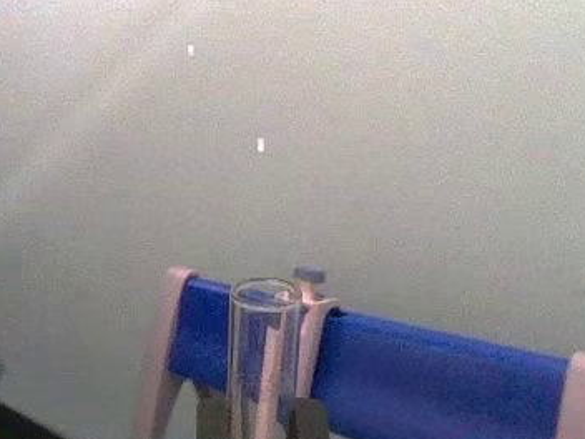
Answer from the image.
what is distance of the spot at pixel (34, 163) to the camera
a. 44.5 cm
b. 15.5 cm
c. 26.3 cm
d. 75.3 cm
d

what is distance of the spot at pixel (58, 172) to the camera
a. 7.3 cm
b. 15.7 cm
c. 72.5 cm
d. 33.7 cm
c

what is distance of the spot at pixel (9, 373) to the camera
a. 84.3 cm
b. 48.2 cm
a

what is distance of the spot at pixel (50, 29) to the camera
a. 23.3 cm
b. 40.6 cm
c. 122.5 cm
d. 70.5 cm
d

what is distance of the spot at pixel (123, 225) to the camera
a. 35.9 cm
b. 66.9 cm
b

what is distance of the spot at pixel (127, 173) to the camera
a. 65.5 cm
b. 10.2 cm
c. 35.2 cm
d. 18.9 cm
a

